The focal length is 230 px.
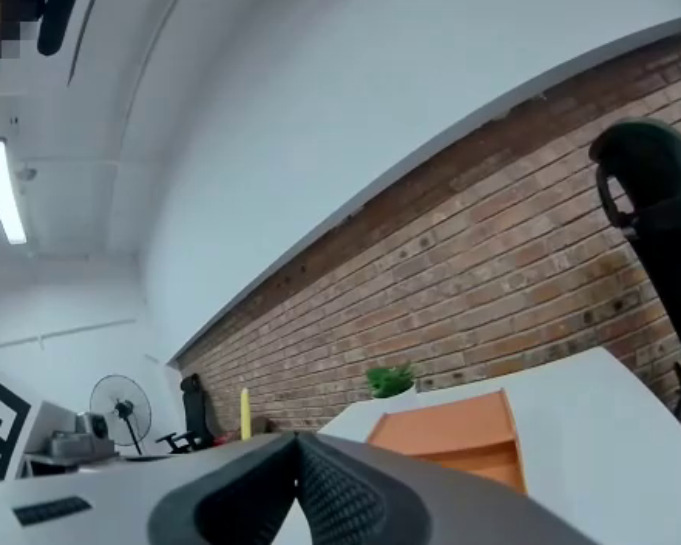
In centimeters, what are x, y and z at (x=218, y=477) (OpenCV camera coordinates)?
(-3.4, 6.0, 4.6)

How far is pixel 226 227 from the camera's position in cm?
126.7

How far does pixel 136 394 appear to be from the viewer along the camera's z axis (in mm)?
1723

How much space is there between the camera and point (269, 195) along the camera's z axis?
3.475 ft

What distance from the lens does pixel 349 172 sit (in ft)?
2.742

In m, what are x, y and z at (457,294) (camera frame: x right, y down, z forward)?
(0.396, 0.062, 0.770)

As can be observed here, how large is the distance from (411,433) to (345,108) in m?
1.024

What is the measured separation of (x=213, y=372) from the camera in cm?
174.6

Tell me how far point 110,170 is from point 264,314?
85.52 inches

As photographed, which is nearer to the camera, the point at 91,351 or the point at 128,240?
the point at 91,351

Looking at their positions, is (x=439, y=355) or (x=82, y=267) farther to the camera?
(x=82, y=267)

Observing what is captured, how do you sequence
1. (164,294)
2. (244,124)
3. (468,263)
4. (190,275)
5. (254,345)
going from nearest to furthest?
(468,263)
(244,124)
(254,345)
(190,275)
(164,294)

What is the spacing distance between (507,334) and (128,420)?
3.160 metres

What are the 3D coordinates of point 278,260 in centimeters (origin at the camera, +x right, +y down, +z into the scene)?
(-28.0, -6.2, 105.4)

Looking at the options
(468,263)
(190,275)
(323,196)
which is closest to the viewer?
(468,263)

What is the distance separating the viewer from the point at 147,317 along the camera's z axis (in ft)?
7.890

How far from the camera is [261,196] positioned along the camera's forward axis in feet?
3.581

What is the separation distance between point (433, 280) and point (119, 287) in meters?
3.549

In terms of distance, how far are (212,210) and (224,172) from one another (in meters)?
0.257

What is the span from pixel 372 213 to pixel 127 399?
2923 mm

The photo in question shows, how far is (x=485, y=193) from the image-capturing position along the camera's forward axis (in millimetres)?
723

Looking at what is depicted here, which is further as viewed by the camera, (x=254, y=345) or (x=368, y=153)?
(x=254, y=345)

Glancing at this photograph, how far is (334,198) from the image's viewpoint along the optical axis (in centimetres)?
87.2
